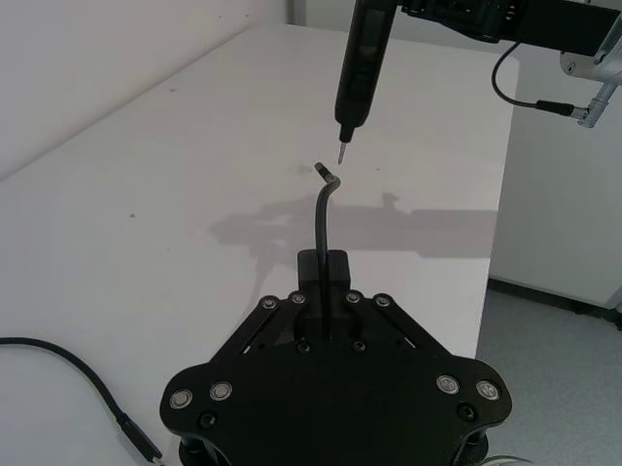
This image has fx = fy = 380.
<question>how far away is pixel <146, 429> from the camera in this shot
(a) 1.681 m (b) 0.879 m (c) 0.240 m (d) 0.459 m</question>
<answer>(c) 0.240 m</answer>
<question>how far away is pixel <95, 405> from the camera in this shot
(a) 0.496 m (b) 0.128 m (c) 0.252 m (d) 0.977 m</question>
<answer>(c) 0.252 m</answer>
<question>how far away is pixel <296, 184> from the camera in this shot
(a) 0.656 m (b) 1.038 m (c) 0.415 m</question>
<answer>(c) 0.415 m</answer>
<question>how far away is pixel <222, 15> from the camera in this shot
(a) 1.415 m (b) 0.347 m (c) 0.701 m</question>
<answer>(c) 0.701 m</answer>
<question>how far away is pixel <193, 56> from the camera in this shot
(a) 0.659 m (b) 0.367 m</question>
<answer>(a) 0.659 m</answer>
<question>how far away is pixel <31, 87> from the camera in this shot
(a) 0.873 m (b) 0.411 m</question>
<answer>(b) 0.411 m</answer>
